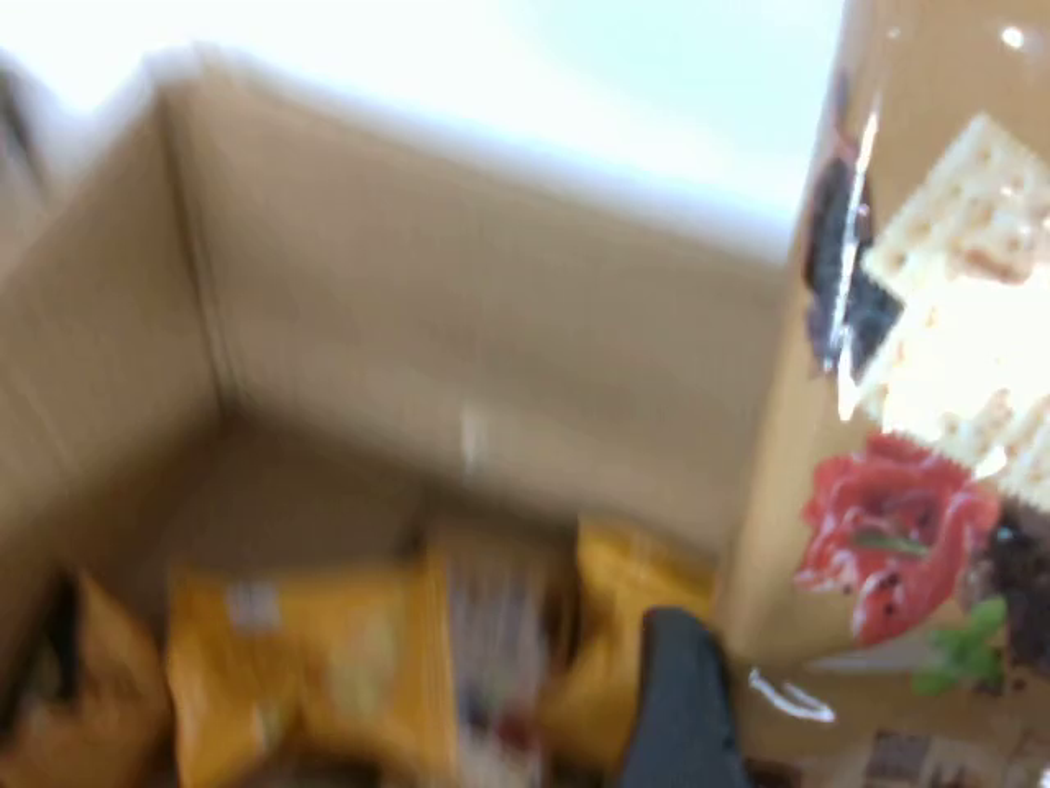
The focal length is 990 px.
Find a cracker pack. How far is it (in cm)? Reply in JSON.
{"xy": [891, 550], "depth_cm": 9.8}
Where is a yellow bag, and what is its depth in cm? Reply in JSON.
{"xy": [330, 665], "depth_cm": 32.3}
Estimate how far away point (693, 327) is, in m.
0.285
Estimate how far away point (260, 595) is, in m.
0.329
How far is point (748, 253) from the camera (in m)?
0.253
